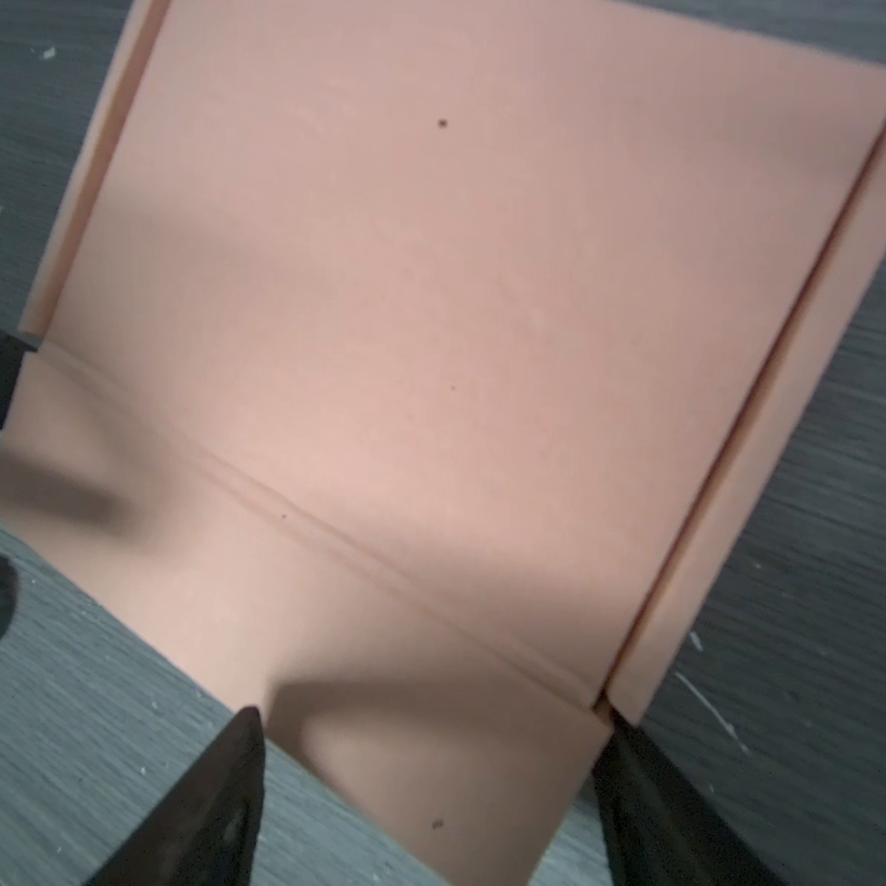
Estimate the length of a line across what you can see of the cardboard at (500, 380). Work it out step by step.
Real size ≈ 15.3 cm
Edge pixels: (79, 164), (750, 508)
Size in pixels = √((750 - 79)² + (508 - 164)²) = 754 px
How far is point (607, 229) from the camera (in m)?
0.08
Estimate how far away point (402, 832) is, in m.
0.09
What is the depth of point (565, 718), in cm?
8.3
